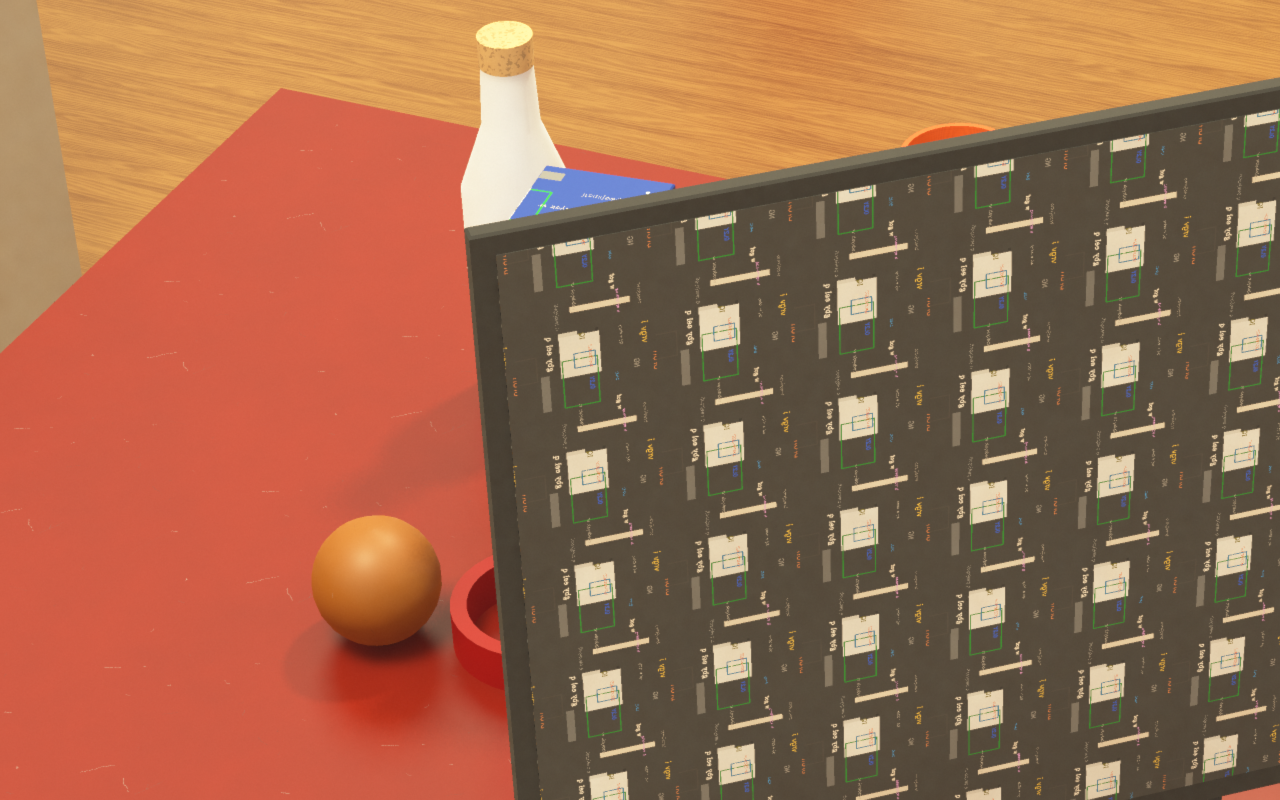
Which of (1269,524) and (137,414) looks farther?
(137,414)

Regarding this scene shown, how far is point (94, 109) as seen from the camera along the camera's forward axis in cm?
401.0

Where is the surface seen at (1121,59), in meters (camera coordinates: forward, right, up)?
(3.996, 0.558, 0.395)

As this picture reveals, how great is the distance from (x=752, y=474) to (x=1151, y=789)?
0.871 feet

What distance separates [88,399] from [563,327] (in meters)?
0.791

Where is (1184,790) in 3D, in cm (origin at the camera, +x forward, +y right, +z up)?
(145.0, 22.9, -16.4)

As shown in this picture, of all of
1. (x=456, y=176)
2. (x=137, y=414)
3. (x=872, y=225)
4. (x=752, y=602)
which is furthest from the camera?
(x=456, y=176)

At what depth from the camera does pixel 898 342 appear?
1278 millimetres

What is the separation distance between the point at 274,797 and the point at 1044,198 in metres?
0.598

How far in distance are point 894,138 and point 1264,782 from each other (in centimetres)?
245.6

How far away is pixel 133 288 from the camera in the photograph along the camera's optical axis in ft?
6.770

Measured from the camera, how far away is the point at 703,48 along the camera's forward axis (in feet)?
13.326

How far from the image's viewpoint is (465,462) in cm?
190.3

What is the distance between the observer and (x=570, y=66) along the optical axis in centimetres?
404.1

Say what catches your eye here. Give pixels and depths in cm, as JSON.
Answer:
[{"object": "ball", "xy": [376, 580], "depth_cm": 173.3}]

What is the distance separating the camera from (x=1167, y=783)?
4.739ft

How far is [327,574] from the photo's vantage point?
174.2cm

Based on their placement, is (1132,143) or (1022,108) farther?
(1022,108)
